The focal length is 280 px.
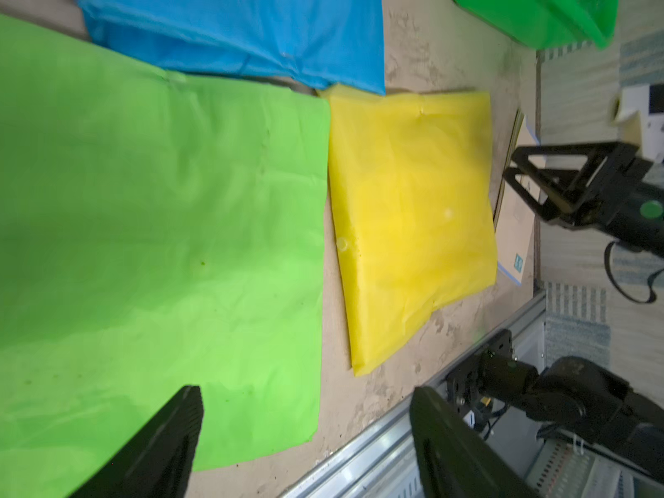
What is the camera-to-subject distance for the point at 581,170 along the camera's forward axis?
297 millimetres

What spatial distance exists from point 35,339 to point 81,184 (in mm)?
71

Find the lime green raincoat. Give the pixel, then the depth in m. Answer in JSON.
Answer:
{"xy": [118, 215], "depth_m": 0.137}

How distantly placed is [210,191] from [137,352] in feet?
0.310

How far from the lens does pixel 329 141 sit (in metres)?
0.235

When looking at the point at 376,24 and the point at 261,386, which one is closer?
the point at 261,386

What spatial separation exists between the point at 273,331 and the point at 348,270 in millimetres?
89

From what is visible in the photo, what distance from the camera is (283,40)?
0.190m

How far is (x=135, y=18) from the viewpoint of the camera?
137 mm

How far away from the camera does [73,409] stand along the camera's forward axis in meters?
0.130

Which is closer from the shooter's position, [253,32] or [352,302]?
[253,32]

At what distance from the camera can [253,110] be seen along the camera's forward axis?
18.6cm

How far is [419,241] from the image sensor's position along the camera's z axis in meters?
0.305

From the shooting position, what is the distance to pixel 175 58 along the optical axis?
157 mm

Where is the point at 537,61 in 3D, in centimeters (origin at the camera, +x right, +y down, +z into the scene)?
(40.7, -34.9, 57.2)

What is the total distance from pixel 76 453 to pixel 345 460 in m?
0.234

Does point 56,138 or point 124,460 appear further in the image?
point 56,138

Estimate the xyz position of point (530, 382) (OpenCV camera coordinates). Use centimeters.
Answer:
(26.9, 17.1, 40.0)
